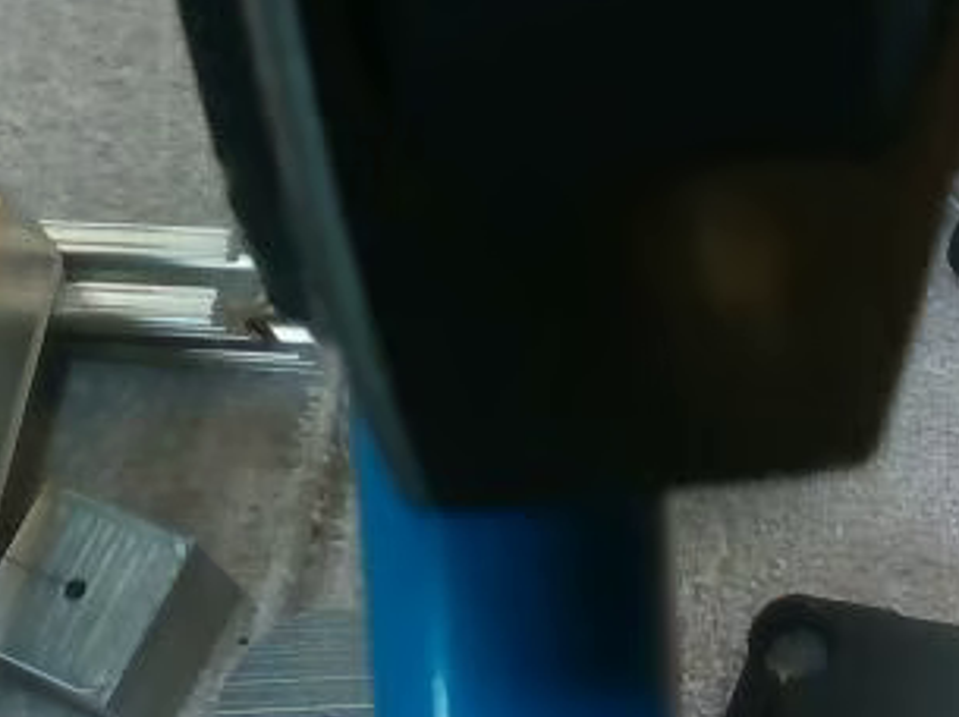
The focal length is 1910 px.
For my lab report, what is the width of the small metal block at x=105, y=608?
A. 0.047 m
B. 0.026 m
A
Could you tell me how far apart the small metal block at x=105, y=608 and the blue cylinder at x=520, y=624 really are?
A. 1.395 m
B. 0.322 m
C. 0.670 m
B
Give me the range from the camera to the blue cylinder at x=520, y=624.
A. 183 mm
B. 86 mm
B
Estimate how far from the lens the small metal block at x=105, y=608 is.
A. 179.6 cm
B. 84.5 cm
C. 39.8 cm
C
